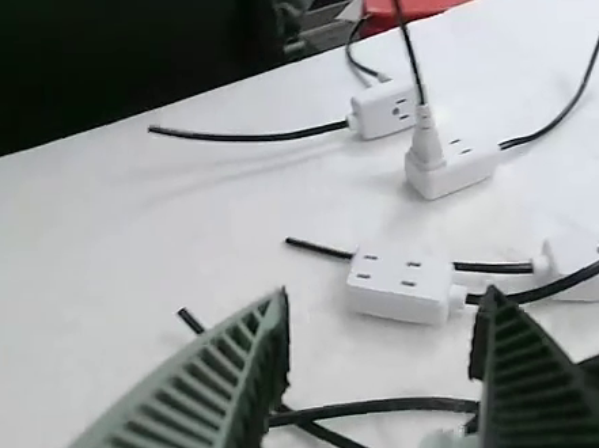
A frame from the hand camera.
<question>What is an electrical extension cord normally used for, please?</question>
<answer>It is used to bring mains power to devices that are too far from a wall socket.</answer>
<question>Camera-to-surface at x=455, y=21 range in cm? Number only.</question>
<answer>51.4</answer>
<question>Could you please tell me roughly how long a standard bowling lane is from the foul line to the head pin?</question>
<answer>It is about 18.3 metres, or 60 feet, long.</answer>
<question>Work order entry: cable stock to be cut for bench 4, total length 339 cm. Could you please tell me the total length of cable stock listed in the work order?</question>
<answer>339 cm</answer>
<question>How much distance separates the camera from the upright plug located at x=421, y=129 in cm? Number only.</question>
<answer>33.5</answer>
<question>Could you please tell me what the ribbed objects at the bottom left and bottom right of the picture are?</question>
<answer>They appear to be the fingers of a gripper.</answer>
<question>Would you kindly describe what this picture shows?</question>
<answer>Ribbed gripper fingers reach over a white surface with several white power outlet blocks and black cables, one block having a plug standing in it.</answer>
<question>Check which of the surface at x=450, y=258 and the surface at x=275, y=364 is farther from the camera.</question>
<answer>surface at x=450, y=258</answer>
